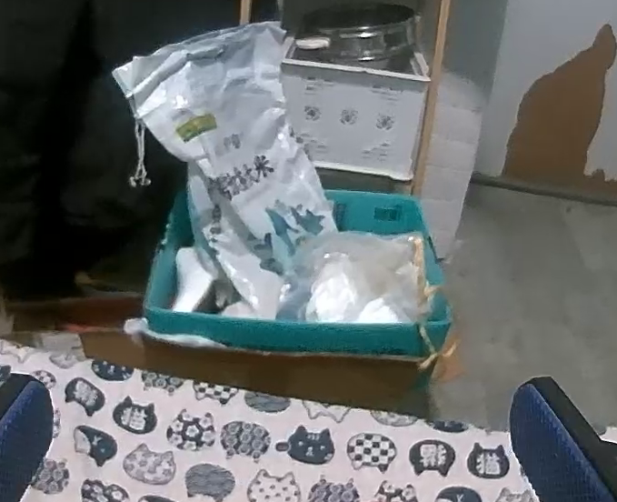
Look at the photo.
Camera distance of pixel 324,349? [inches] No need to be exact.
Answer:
24 in
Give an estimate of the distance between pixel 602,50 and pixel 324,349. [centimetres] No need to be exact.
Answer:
136 cm
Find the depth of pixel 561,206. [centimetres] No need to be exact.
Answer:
165 cm
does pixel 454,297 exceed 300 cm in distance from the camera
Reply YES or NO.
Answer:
NO
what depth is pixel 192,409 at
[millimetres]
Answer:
457 mm
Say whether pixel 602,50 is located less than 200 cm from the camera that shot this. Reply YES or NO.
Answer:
YES
